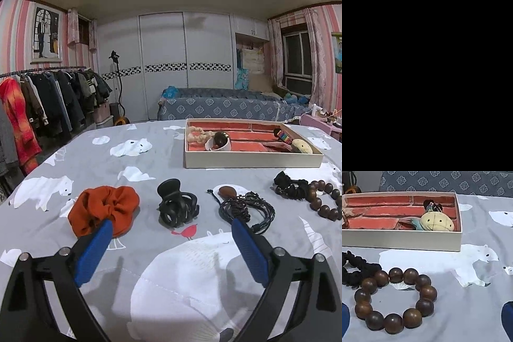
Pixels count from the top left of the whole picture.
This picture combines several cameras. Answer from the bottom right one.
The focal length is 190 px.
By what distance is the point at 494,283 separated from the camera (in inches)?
8.94

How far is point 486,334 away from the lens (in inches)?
6.47

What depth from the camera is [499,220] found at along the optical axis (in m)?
0.395

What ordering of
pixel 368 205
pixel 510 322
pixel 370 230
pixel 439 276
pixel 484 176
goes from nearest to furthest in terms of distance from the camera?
pixel 510 322 < pixel 439 276 < pixel 370 230 < pixel 368 205 < pixel 484 176

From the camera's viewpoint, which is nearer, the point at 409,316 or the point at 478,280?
the point at 409,316

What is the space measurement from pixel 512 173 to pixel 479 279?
5.469 ft

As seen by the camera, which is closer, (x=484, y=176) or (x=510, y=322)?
(x=510, y=322)

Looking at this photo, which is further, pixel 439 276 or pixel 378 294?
pixel 439 276

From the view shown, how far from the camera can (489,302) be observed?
0.200 meters

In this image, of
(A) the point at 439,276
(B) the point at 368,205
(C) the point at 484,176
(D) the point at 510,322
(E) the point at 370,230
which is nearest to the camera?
(D) the point at 510,322

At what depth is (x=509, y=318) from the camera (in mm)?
95

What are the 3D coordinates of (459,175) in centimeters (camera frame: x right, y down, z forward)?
(27.3, -68.3, 145.0)

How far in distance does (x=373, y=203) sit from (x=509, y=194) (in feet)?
4.661

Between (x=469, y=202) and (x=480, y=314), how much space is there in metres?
0.387

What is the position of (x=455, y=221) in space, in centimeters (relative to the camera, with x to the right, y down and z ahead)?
(5.9, -7.3, 38.8)

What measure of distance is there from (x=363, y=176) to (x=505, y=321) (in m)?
3.784

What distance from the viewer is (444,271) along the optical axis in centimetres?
25.2

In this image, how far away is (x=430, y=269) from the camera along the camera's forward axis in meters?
0.257

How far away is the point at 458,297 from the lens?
0.686 ft

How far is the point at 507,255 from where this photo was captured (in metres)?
0.278

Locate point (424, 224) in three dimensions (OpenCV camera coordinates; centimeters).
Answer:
(-0.6, -5.4, 30.9)

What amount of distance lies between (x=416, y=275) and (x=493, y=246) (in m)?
0.148

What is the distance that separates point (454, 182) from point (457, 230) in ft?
4.275
